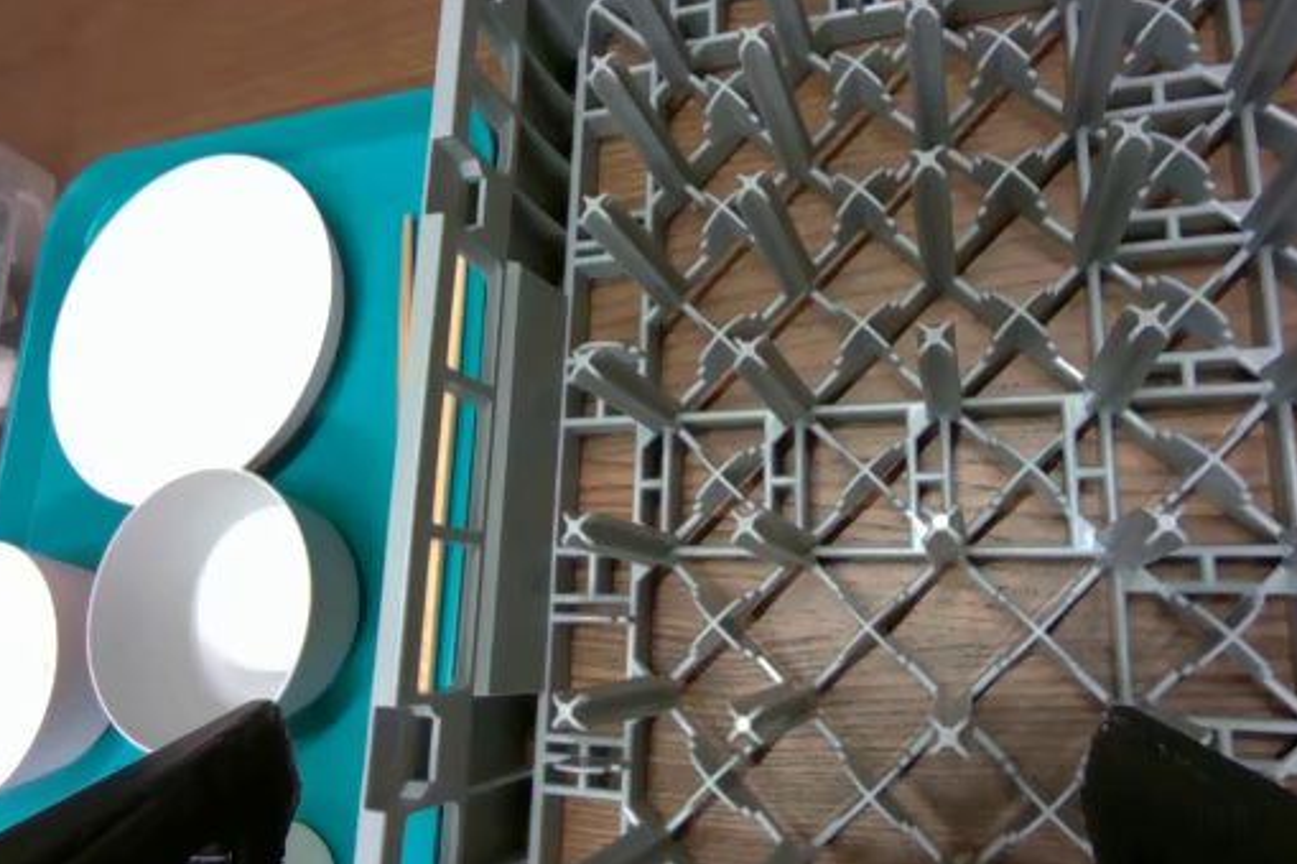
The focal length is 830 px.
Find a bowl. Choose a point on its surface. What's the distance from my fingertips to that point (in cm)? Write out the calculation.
Where the fingertips would meet: pixel (684, 749), depth ≈ 9.5 cm
Bowl: pixel (225, 587), depth ≈ 39.1 cm
Ahead = object depth − fingertip depth = 39.1 − 9.5 = 29.6 cm
Right of the fingertips ≈ -21.9 cm
Down from the fingertips ≈ 3.3 cm
Straight-line distance = √(ahead² + right² + down²) = √(29.6² + (-21.9)² + 3.3²) = 37.0 cm
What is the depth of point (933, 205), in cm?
25.1
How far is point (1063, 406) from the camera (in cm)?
28.8
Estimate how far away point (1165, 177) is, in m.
0.285
